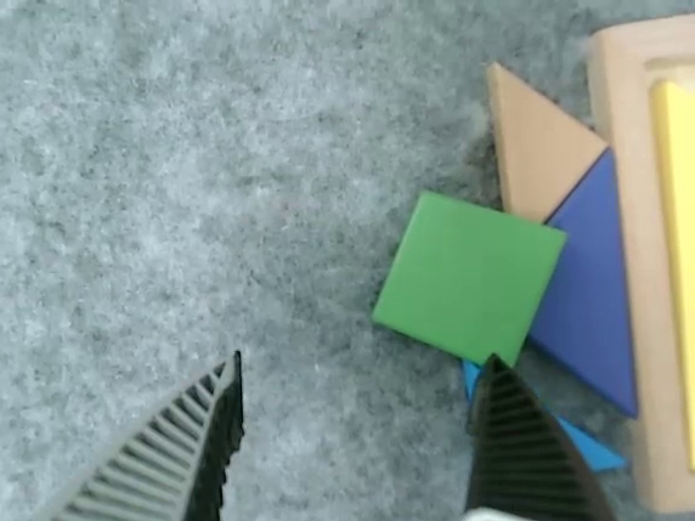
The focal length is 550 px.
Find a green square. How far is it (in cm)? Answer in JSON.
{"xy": [472, 270], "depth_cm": 13.1}
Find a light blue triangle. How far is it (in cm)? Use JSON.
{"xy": [602, 458], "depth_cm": 13.5}
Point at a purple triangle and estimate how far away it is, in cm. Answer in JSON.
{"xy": [582, 318], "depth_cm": 13.4}
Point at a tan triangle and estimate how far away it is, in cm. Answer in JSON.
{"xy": [544, 148], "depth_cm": 13.5}
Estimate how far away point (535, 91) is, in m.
0.134
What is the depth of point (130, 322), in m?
0.149
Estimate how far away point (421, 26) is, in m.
0.139
